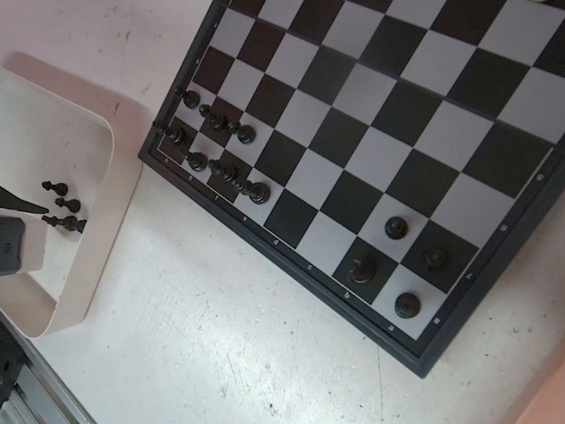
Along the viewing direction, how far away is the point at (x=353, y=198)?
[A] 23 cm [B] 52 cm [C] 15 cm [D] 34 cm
[A]
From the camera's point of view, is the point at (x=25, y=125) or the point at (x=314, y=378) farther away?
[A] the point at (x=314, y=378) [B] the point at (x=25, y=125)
[B]
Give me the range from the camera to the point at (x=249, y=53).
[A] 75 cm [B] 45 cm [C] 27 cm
[C]
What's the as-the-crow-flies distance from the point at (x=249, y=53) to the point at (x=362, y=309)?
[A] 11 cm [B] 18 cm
[B]
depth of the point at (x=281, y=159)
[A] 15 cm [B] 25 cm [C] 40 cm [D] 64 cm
[B]
